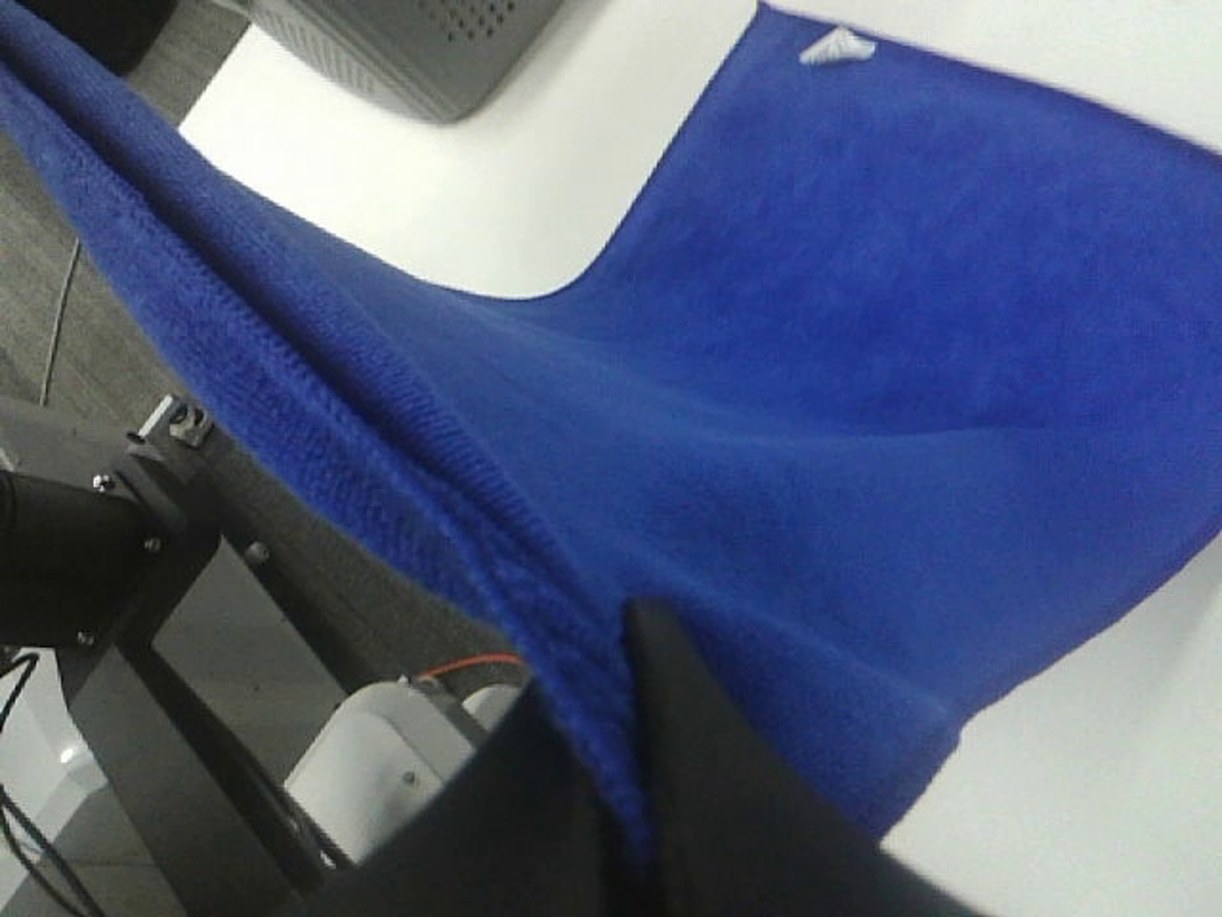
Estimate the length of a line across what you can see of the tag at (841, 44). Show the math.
Real span ≈ 3.5 cm
Edge pixels: (805, 48), (872, 42)
Span in pixels = √((872 - 805)² + (48 - 42)²) = 67 px
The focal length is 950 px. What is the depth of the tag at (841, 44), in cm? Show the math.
Distance from the camera = focal length × real span / span in pixels = 950 × 3.5 / 67 = 49.6 cm
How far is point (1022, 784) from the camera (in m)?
0.391
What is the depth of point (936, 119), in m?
0.482
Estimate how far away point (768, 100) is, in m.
0.528
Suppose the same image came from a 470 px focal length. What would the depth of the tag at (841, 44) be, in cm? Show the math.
Distance from the camera = focal length × real span / span in pixels = 470 × 3.5 / 67 = 24.6 cm
